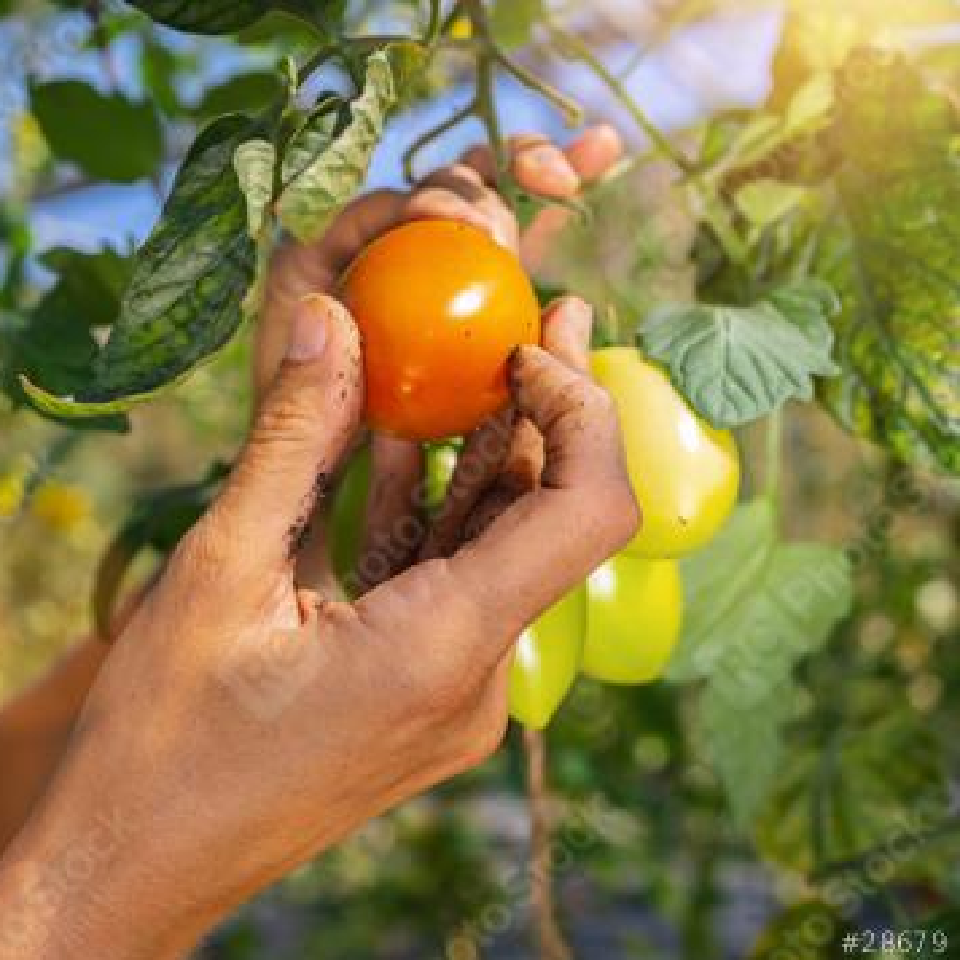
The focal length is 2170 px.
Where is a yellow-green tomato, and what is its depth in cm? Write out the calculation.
Location: (668, 458)
Endpoints: (625, 348), (703, 544)
Span in pixels = √((703 − 625)² + (544 − 348)²) = 211 px
Physical span ≈ 5.6 cm
Depth = focal length × physical span ÷ span in pixels = 2170 × 5.6 ÷ 211 = 57.6 cm
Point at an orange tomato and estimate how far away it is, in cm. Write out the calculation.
Location: (436, 326)
Endpoints: (428, 439), (447, 219)
Span in pixels = √((447 − 428)² + (439 − 219)²) = 221 px
Physical span ≈ 5.8 cm
Depth = focal length × physical span ÷ span in pixels = 2170 × 5.8 ÷ 221 = 57.0 cm
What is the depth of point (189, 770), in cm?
54.1
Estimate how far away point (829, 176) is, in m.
0.631
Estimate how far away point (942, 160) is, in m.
0.596
